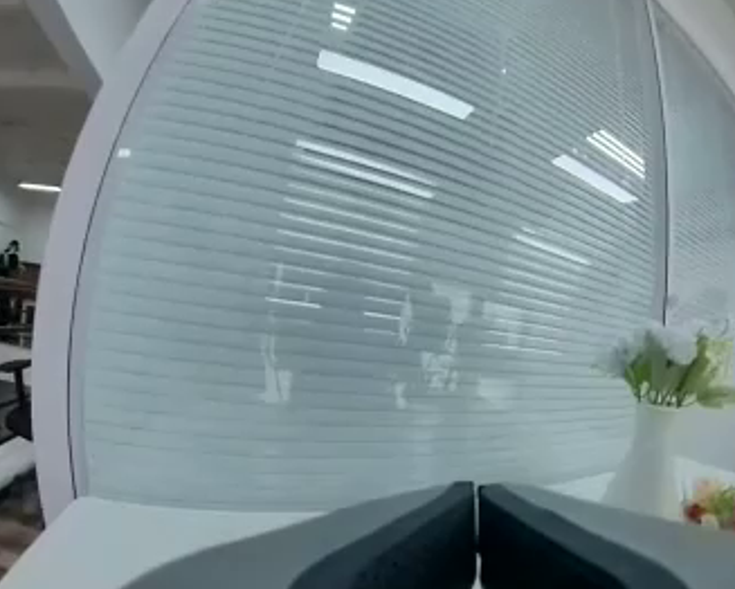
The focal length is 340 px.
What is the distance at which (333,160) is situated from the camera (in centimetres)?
47.2

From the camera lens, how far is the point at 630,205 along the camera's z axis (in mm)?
623

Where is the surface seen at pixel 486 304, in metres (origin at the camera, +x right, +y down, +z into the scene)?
(0.186, 0.015, 0.515)

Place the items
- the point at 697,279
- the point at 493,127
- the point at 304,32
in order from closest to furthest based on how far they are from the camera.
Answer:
the point at 304,32, the point at 493,127, the point at 697,279

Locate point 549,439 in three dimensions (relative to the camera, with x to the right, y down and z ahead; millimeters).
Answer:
(323, 271, 526)

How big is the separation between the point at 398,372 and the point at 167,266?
1.064ft

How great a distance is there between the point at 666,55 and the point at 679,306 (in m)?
0.904

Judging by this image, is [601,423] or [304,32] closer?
[304,32]

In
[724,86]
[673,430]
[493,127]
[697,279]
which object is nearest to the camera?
[673,430]

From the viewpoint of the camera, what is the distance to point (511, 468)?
50.0 cm

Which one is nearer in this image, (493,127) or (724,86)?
(493,127)

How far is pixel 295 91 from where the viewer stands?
463 millimetres

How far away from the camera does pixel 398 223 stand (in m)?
0.490

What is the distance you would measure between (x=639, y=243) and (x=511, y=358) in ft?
1.531

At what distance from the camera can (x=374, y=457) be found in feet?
1.490

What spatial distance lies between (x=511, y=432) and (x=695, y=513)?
0.313 m

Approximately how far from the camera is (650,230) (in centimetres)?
63.5

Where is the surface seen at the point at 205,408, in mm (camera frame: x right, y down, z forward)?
(-202, 132, 409)

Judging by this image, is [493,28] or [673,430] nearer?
[673,430]

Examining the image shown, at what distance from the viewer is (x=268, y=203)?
44.8 cm

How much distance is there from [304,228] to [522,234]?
1.166 ft

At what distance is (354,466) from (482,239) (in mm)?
394

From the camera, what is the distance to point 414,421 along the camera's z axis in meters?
0.473
